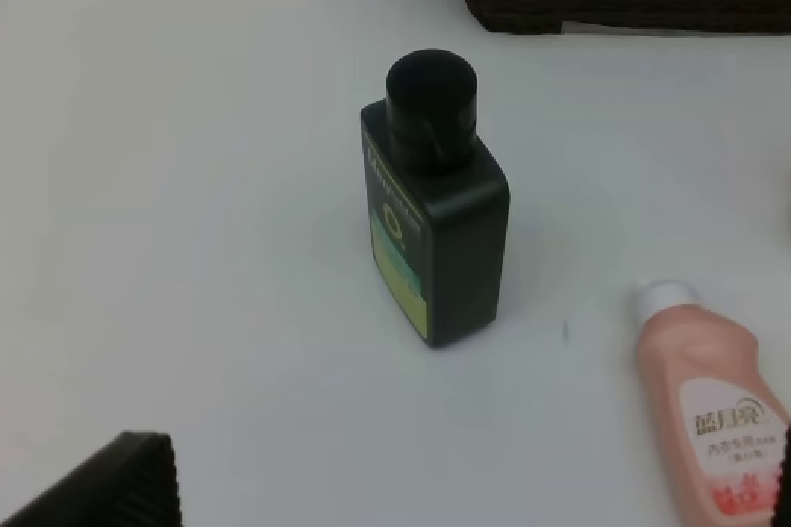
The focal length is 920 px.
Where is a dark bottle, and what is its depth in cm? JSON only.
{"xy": [438, 197], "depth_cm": 34.1}
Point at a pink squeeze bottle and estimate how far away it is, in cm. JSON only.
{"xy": [722, 423], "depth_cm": 36.8}
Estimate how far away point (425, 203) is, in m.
0.341
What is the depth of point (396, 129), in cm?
33.6
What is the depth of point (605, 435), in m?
0.401
